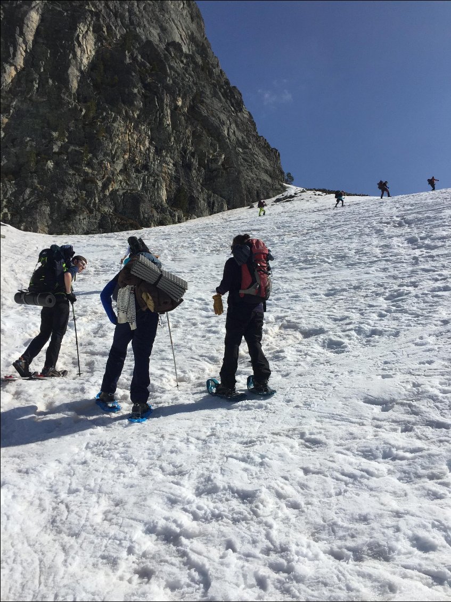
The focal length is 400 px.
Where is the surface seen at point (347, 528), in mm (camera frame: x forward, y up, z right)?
(2854, -1630, 879)

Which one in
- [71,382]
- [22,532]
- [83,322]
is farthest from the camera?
[83,322]

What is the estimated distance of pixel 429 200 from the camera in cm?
2062

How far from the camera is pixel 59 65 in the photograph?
38.0 metres

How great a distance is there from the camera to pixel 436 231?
46.3ft

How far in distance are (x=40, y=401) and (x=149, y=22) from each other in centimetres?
6305

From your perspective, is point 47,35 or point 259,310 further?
point 47,35

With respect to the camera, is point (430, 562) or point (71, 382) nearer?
point (430, 562)

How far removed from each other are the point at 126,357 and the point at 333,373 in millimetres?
3349

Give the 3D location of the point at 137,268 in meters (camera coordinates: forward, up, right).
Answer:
(4.39, 0.36, -0.98)

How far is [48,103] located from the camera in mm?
35656

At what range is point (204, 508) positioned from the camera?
2996 mm

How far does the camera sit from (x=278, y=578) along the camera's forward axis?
2455 millimetres

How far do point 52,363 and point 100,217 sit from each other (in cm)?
3374

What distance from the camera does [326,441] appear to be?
394cm

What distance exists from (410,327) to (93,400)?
5.51 m

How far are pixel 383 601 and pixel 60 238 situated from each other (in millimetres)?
19022

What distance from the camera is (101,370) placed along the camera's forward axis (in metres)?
5.88

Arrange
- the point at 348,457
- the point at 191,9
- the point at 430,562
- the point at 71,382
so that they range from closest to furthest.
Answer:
the point at 430,562, the point at 348,457, the point at 71,382, the point at 191,9

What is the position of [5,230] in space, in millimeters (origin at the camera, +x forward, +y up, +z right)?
(2027, 360, -1121)

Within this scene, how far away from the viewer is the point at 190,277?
1291cm

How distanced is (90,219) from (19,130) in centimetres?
862

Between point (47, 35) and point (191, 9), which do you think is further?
point (191, 9)
